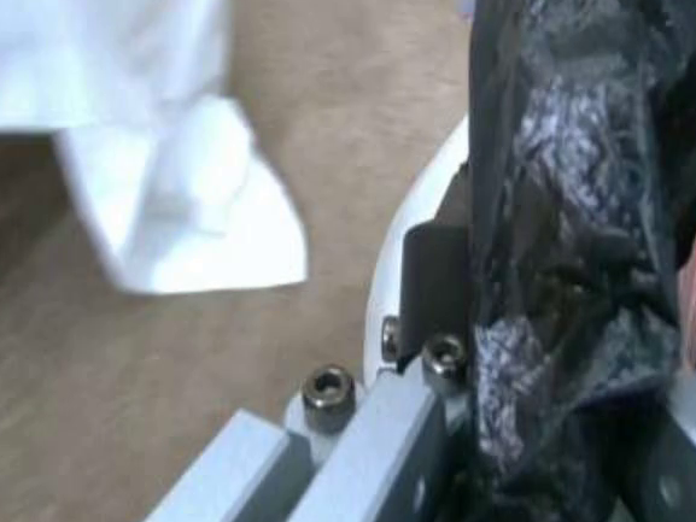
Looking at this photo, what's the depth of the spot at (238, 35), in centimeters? ~52.2 centimeters
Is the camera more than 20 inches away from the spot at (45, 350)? Nope
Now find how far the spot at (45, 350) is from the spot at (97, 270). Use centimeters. ~5.0 centimeters
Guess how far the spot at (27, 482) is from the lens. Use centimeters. ~39.7 centimeters
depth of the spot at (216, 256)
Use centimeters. ~45.1 centimeters
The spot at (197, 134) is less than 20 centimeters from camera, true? Nope
